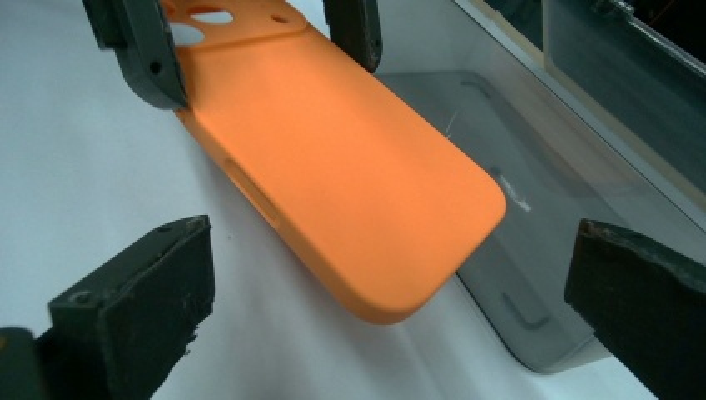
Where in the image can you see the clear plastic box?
(535, 207)

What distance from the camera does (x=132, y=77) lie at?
0.100 m

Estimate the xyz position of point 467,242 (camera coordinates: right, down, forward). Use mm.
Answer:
(34, 13, 106)

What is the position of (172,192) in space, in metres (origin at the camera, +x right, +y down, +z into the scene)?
(-0.085, -0.003, 0.170)

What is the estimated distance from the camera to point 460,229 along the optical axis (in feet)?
0.354

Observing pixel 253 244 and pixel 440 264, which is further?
pixel 253 244

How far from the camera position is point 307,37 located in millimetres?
147

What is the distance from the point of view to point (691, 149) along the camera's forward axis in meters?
0.253

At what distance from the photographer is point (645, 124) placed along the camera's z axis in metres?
0.275

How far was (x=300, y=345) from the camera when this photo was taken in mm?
145

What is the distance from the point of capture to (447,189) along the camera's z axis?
0.117 m

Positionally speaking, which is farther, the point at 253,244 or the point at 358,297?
the point at 253,244

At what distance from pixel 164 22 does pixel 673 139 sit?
0.328m

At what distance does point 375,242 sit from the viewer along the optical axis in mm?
95

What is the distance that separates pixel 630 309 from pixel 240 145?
0.326 ft

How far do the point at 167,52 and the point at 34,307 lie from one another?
105 mm

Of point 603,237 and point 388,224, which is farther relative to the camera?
point 388,224

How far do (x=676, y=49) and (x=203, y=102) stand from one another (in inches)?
11.35
